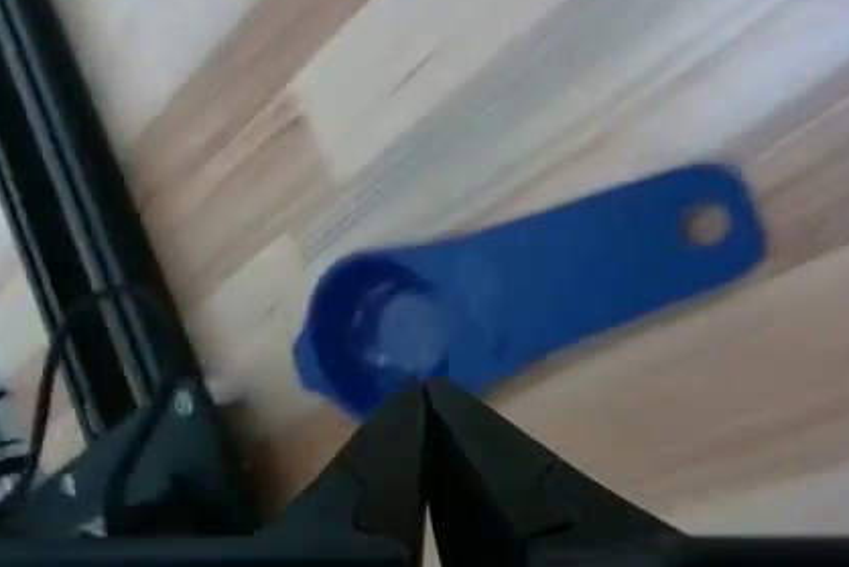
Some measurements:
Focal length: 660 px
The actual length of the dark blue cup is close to 13.6 centimetres.
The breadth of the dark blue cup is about 3.6 centimetres.
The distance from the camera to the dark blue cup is 17.2 centimetres.
